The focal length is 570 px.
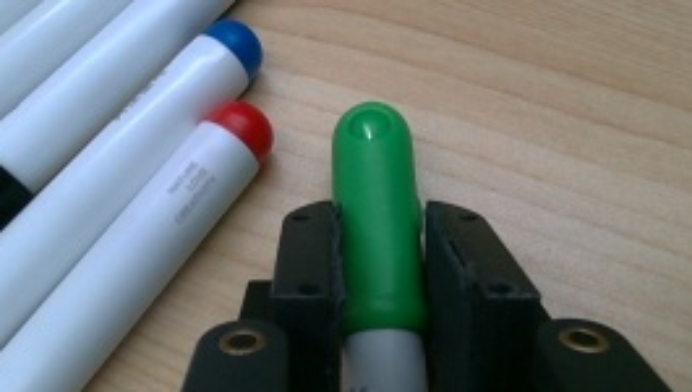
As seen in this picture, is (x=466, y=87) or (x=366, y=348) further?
(x=466, y=87)

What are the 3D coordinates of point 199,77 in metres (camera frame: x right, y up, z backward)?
(-0.031, 0.025, -0.118)

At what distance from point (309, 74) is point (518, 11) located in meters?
0.057

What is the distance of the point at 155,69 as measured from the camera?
0.400 feet

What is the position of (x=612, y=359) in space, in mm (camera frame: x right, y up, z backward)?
(31, -19, -66)

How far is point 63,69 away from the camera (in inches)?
4.58

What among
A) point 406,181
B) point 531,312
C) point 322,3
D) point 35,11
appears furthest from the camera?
point 322,3

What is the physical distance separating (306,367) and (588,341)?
3.6 cm

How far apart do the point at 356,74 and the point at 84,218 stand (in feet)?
0.226

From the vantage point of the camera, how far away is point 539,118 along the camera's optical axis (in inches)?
5.23

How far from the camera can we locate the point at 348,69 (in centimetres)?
13.7

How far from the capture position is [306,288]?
0.074m

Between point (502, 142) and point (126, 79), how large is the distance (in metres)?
0.083

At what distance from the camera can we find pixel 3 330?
0.313ft

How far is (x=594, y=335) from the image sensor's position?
70 mm

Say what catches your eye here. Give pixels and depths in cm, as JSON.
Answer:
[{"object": "green-capped marker", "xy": [379, 220], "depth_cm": 9.3}, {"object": "red-capped marker", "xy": [108, 236], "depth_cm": 10.1}]

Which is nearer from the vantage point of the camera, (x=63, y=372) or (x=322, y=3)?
(x=63, y=372)

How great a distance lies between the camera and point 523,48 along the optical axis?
0.464 feet
